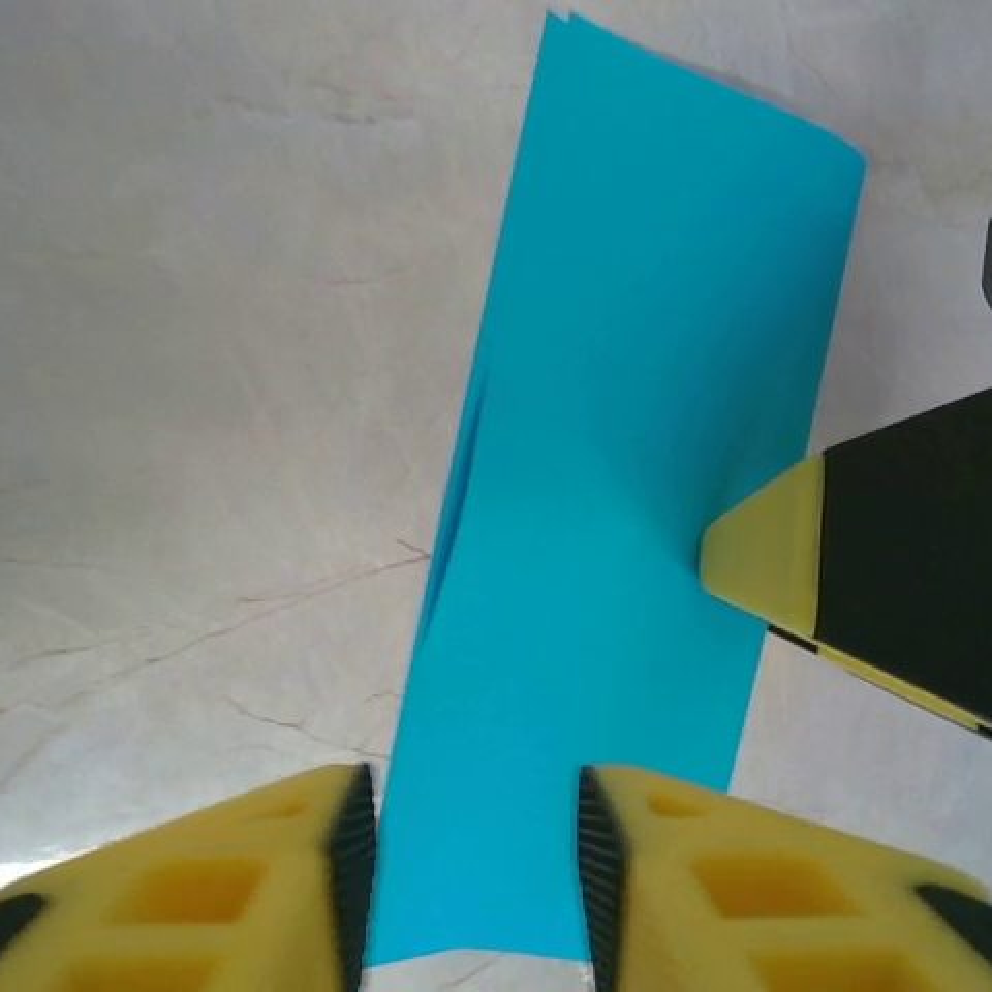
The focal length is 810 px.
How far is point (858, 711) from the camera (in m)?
0.271
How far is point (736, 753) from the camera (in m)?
0.232
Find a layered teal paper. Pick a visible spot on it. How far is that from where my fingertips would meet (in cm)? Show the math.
Where the fingertips would meet: pixel (474, 805), depth ≈ 9.3 cm
Layered teal paper: pixel (678, 218), depth ≈ 18.7 cm
Ahead = object depth − fingertip depth = 18.7 − 9.3 = 9.4 cm
Right of the fingertips ≈ 4.8 cm
Down from the fingertips ≈ -10.0 cm
Distance = √(ahead² + right² + down²) = √(9.4² + 4.8² + (-10.0)²) = 14.5 cm
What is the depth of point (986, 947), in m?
0.056
